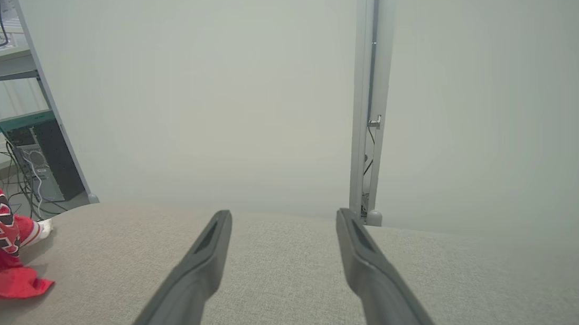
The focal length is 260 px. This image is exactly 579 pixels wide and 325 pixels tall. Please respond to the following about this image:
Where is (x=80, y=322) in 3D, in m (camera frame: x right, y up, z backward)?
(-0.235, -0.178, -0.259)

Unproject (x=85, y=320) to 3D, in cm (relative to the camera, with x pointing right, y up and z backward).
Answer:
(-23.0, -17.7, -26.1)

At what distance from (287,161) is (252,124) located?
0.14 metres

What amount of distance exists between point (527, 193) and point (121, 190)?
1219 mm

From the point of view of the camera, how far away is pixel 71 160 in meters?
1.64

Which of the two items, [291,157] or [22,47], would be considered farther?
[22,47]

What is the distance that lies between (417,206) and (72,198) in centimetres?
196.9

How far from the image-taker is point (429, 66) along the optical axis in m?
0.59

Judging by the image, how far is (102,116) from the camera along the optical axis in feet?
2.75

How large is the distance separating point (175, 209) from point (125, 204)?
0.14m

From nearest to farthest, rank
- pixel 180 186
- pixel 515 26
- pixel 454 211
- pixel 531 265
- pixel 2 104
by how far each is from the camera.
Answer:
pixel 531 265
pixel 515 26
pixel 454 211
pixel 180 186
pixel 2 104

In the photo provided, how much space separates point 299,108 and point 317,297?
19.57 inches

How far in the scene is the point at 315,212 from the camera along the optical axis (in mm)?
765

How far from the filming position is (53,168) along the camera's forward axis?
1.48 metres

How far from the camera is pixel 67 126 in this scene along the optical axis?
2.901 ft

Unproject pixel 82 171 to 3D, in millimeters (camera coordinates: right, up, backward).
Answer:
(-774, -30, -942)

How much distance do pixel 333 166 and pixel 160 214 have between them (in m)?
0.44

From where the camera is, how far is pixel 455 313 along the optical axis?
25.4 centimetres

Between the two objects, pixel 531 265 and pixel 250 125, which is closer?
pixel 531 265

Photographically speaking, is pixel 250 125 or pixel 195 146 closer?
pixel 250 125

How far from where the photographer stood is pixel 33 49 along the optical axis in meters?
0.81

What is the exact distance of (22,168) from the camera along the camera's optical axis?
1441 millimetres

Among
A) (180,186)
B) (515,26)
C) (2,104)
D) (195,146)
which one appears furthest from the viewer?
(2,104)
